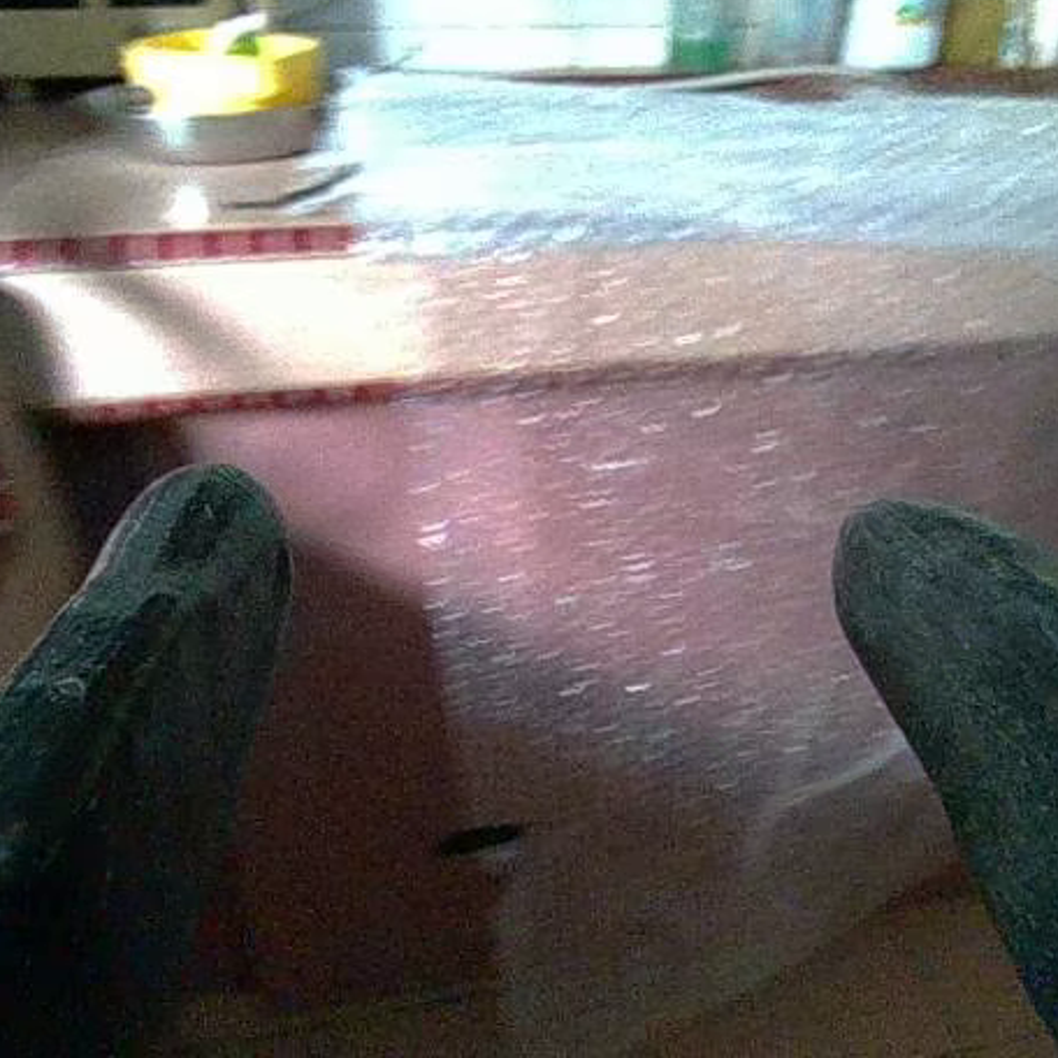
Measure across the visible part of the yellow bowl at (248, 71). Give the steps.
Physical span ≈ 10.8 cm
Edge pixels: (124, 71), (319, 71)
Apparent span = 319 - 124 = 195 px
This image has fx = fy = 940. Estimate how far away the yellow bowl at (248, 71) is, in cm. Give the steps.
Depth = focal length * physical span / apparent span = 940 * 10.8 / 195 = 52.1 cm
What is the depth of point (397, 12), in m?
0.865
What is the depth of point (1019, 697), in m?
0.073
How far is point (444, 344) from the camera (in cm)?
43.3
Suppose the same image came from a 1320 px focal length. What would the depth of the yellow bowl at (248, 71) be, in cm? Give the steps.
Depth = focal length * physical span / apparent span = 1320 * 10.8 / 195 = 73.1 cm
